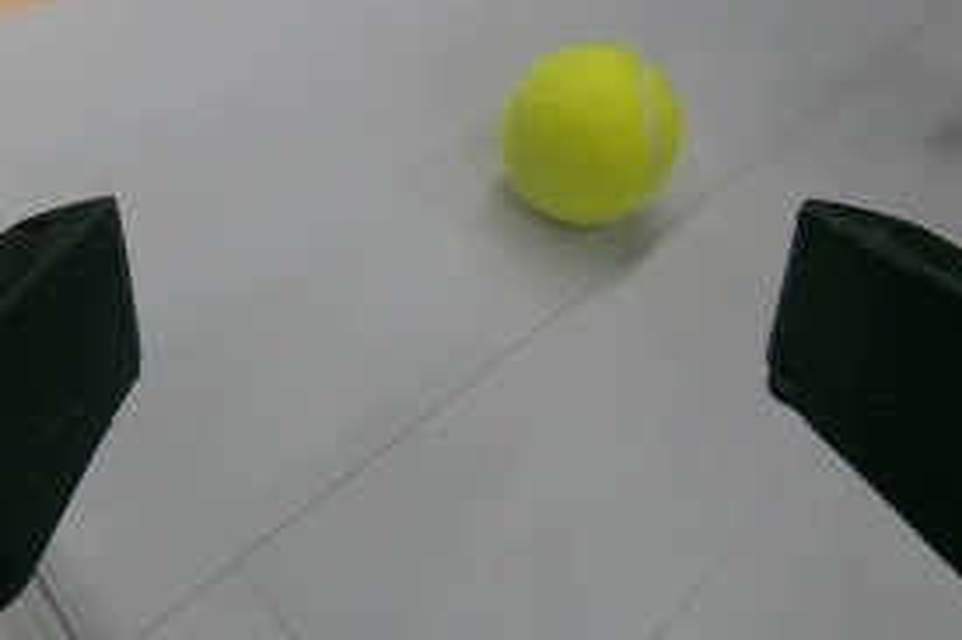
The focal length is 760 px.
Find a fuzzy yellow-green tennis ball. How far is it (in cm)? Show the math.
Location: (589, 131)
Opposite edges: (501, 134), (676, 134)
Apparent span = 676 − 501 = 175 px
Actual span ≈ 6.2 cm
Distance from the camera = focal length × actual span ÷ apparent span = 760 × 6.2 ÷ 175 = 26.9 cm
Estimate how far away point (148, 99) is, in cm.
33.9
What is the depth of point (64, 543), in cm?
21.3
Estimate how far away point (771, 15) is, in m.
0.422
